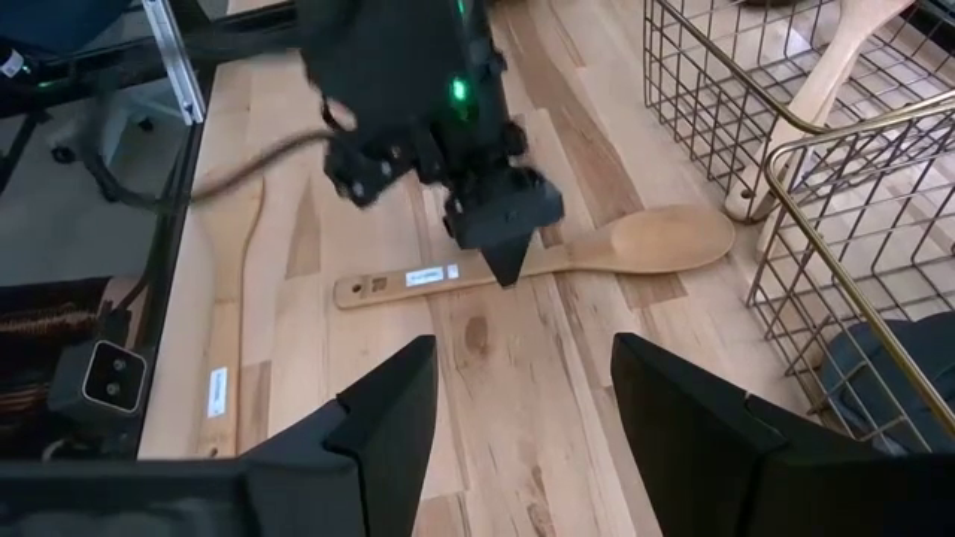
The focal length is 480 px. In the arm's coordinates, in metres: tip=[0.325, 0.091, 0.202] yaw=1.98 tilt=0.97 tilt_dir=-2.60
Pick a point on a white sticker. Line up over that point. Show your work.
White sticker: at (220, 373)
Spot straight below the gripper: (576, 502)
Error right in the picture: about -0.250 m
Error up in the picture: about 0.090 m
Picture right, in the arm's axes = (cos(yaw), sin(yaw)) = (cos(1.98), sin(1.98)) = (-0.398, 0.917)
Picture up, in the arm's axes = (-sin(yaw), cos(yaw)) = (-0.917, -0.398)
Move = error right * picture right + error up * picture up = -0.250 * (-0.398, 0.917) + 0.090 * (-0.917, -0.398) = (0.017, -0.265) m
Goal = tip + move = (0.325, 0.091) + (0.017, -0.265) = (0.342, -0.174) m
Length of the move = sqrt(0.017^2 + (-0.265)^2) = 0.266 m
Lined up already (within 0.02 m)? 0.266 >= 0.02, so no
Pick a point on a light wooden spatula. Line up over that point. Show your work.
Light wooden spatula: at (840, 52)
Spot straight below the gripper: (576, 502)
Error right in the picture: about 0.241 m
Error up in the picture: about 0.309 m
Picture right, in the arm's axes = (cos(yaw), sin(yaw)) = (cos(1.98), sin(1.98)) = (-0.398, 0.917)
Picture up, in the arm's axes = (-sin(yaw), cos(yaw)) = (-0.917, -0.398)
Move = error right * picture right + error up * picture up = 0.241 * (-0.398, 0.917) + 0.309 * (-0.917, -0.398) = (-0.379, 0.098) m
Goal = tip + move = (0.325, 0.091) + (-0.379, 0.098) = (-0.054, 0.189) m
Length of the move = sqrt((-0.379)^2 + 0.098^2) = 0.391 m
Lined up already (within 0.02 m)? 0.391 >= 0.02, so no
